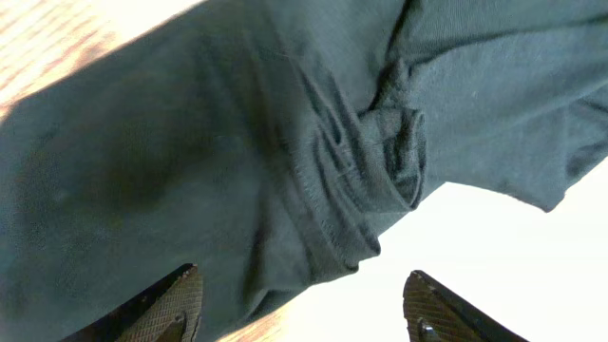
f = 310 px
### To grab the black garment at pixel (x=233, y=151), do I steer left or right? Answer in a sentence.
To reach the black garment, the hand has to go left.

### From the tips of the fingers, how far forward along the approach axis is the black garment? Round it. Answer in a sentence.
Along the gripper's pointing direction, the black garment lies ahead of the fingertips by 0.08 meters.

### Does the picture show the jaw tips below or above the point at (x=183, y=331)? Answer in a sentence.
The jaw tips appear above the point at (x=183, y=331) in the picture.

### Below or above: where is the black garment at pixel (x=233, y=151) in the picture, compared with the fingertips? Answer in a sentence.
The black garment at pixel (x=233, y=151) appears above the fingertips in the picture.

